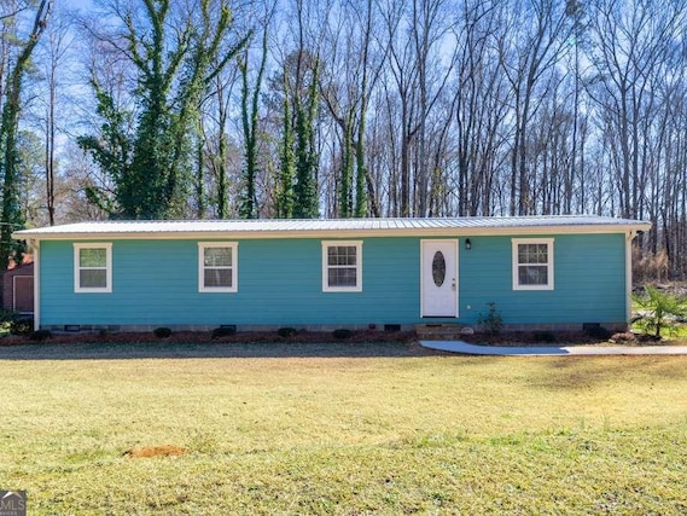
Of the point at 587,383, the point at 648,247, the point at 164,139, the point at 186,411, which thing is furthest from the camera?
the point at 648,247

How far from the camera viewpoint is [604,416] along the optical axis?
4911 millimetres

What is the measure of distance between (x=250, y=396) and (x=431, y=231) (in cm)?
649

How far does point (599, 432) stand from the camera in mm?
4178

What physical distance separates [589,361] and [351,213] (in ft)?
58.0

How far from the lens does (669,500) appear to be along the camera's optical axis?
9.19 feet

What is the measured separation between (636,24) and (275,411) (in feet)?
102

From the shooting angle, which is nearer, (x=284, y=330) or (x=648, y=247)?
(x=284, y=330)

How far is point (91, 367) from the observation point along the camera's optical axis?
8079 millimetres

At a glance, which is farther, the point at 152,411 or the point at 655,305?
the point at 655,305

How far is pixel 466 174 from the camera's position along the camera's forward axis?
26992 millimetres

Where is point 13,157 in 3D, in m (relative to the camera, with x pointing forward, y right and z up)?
(21.54, -14.93, 4.54)

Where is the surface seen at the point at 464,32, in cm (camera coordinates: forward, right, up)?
(2627, 656, 1228)

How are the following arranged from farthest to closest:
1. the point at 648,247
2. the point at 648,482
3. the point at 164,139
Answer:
the point at 648,247 → the point at 164,139 → the point at 648,482

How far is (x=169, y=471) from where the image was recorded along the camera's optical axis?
322 cm

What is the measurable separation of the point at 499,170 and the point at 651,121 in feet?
29.1

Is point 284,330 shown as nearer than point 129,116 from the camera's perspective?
Yes

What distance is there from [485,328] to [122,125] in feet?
62.0

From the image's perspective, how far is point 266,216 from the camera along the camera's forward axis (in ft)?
97.1

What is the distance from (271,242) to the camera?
11.5 m

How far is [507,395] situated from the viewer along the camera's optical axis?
5.87 m

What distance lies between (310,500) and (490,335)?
8.62 metres

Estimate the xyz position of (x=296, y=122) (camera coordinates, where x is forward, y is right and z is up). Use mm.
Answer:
(24963, -2452, 7031)
